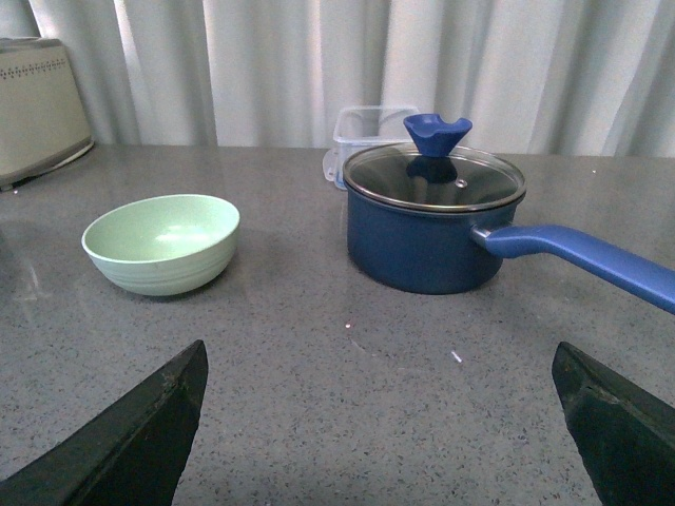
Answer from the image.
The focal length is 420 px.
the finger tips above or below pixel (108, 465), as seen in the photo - Above.
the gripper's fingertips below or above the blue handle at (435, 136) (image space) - Below.
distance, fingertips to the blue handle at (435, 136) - 0.305 m.
